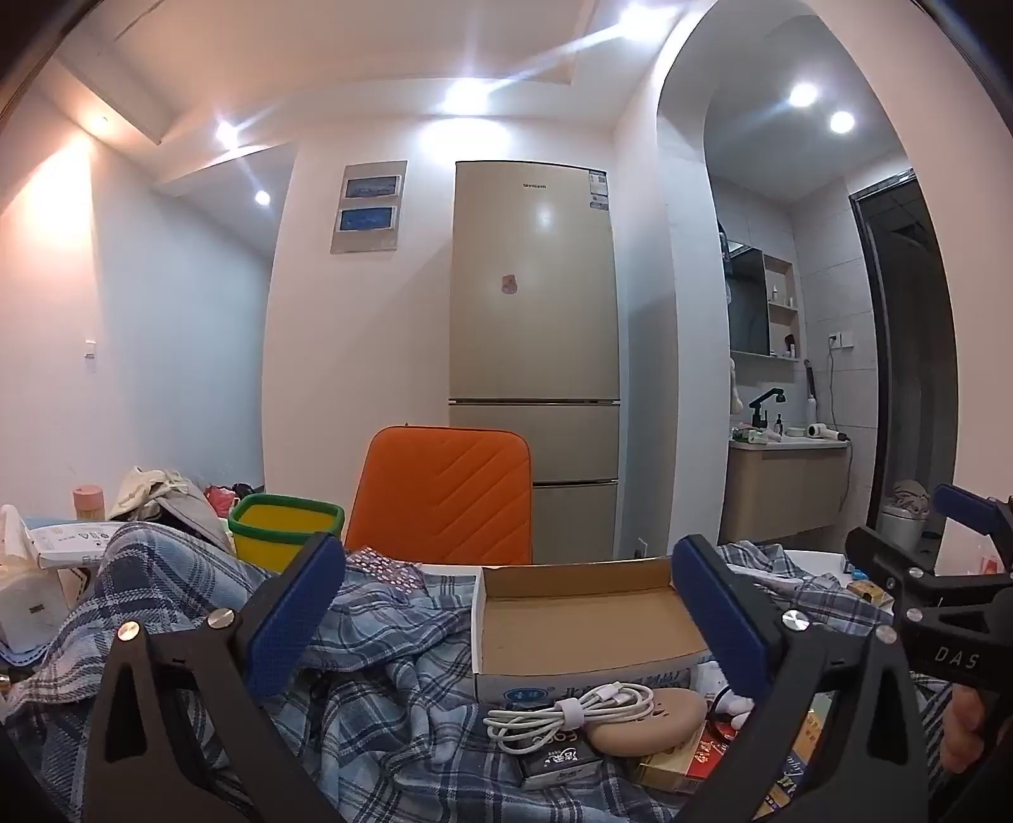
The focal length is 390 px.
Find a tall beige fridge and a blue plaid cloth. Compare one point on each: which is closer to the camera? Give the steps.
Tall beige fridge: pixel (532, 275), depth: about 113.2 cm
Blue plaid cloth: pixel (378, 713), depth: about 20.7 cm
Depths: 20.7 < 113.2
Answer: blue plaid cloth
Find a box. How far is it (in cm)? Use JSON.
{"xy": [554, 632], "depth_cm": 34.1}
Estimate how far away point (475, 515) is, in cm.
69.9
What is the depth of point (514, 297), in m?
1.130
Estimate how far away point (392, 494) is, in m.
0.741
